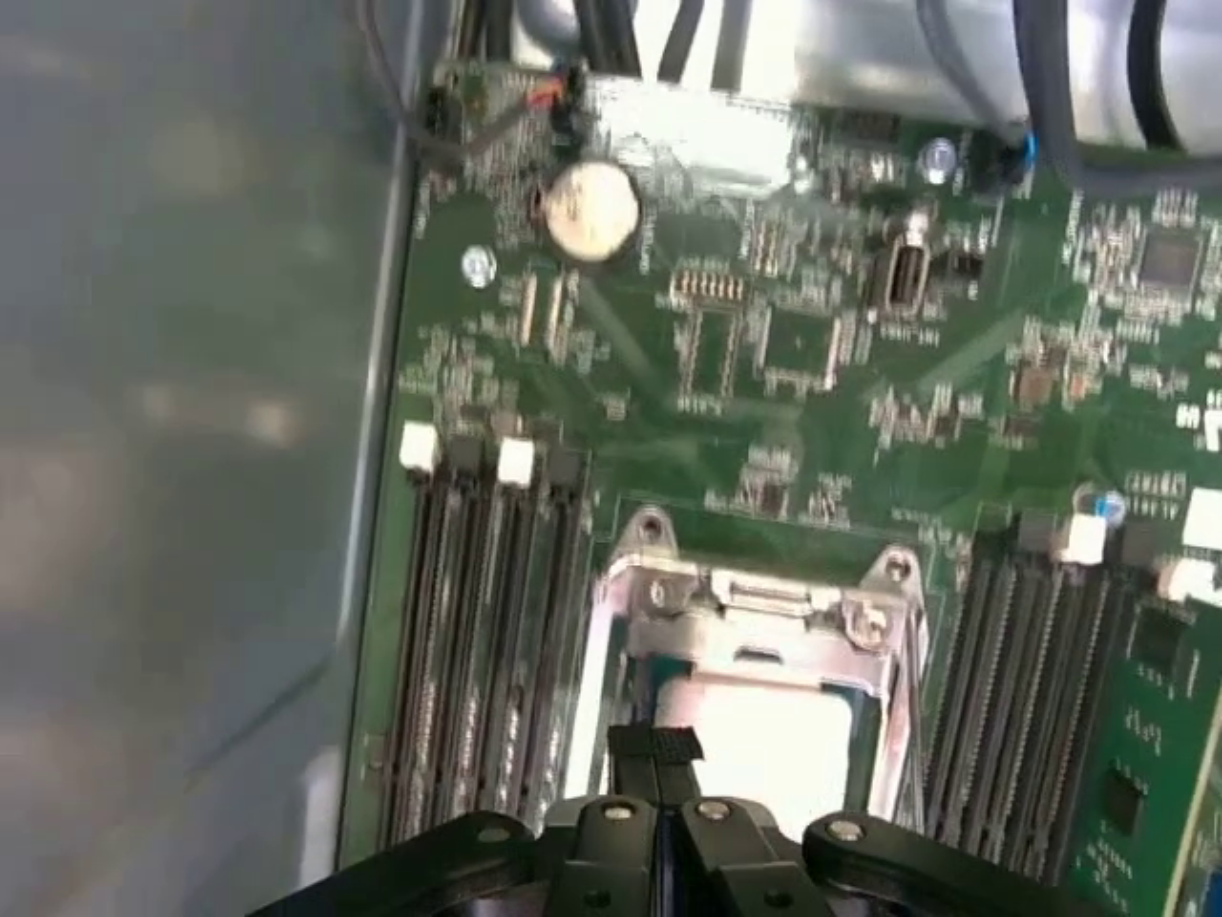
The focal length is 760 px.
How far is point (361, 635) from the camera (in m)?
0.18
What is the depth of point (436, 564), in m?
0.18
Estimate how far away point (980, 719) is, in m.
0.17
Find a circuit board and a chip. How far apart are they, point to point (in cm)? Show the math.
Circuit board: pixel (745, 377), depth: about 16.9 cm
Chip: pixel (1173, 253), depth: about 16.1 cm
Offset across the image: about 9.5 cm
Depth offset = 16.9 - 16.1 = 0.8 cm
Straight-line distance = sqrt(offset across the image^2 + depth offset^2) = sqrt(9.5^2 + 0.8^2) = 9.5 cm
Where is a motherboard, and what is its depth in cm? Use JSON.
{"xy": [804, 440], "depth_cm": 17.0}
